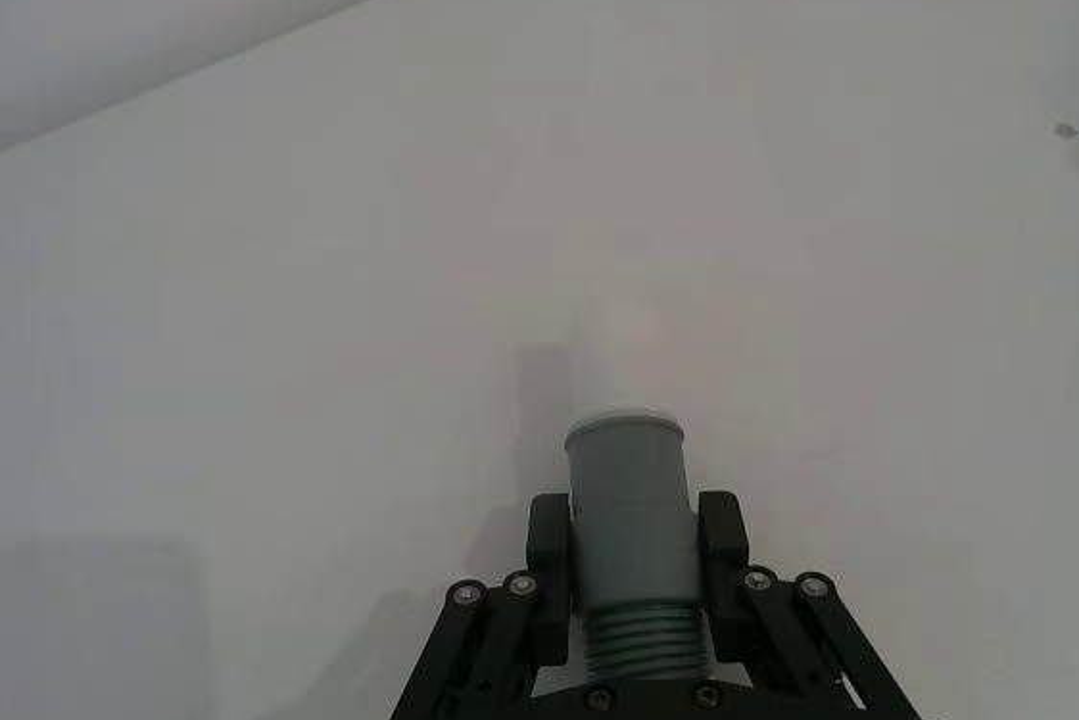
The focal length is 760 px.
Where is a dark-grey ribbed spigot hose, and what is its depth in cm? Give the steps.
Pixel: (634, 642)
Edge pixels: (577, 553), (697, 541)
Size in the image = √((697 - 577)² + (553 - 541)²) = 121 px
True size ≈ 2.5 cm
Distance from the camera = focal length × true size / size in the image = 760 × 2.5 / 121 = 15.7 cm
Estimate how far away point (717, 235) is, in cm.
22.1
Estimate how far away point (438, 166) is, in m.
0.24
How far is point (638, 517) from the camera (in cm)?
15.8
